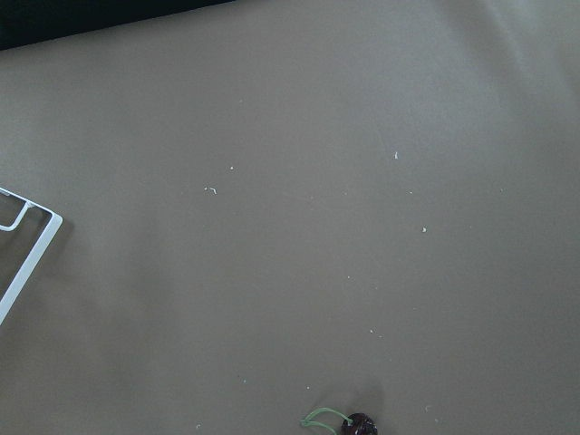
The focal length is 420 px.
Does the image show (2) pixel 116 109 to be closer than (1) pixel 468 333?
No

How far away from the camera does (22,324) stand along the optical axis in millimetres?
331

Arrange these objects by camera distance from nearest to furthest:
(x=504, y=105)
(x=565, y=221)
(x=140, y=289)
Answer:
1. (x=140, y=289)
2. (x=565, y=221)
3. (x=504, y=105)

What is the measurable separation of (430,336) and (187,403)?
0.640ft

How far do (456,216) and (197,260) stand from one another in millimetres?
223

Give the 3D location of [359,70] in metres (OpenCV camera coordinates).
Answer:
(0.066, -0.143, 0.403)

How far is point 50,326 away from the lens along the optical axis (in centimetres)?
33.1

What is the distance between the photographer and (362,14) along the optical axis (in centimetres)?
42.2

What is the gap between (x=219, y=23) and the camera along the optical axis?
416mm

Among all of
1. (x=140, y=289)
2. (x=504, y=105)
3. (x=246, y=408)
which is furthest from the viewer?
(x=504, y=105)

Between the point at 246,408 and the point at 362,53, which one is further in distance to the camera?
the point at 362,53

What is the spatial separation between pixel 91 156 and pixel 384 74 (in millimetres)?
279

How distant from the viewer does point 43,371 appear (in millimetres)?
322

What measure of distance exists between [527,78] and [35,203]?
1.502 feet

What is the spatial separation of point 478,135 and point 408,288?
15.9 centimetres

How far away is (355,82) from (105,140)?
9.28 inches

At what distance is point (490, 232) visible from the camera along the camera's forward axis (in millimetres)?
359

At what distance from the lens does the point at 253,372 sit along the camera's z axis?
0.324 meters

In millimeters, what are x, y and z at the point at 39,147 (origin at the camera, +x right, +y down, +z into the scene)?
(-224, -65, 375)

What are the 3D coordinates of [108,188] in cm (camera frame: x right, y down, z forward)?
(-15.7, -2.7, 36.5)

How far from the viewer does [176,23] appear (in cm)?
41.5

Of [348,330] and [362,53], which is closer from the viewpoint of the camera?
[348,330]

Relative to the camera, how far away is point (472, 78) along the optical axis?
0.403 m
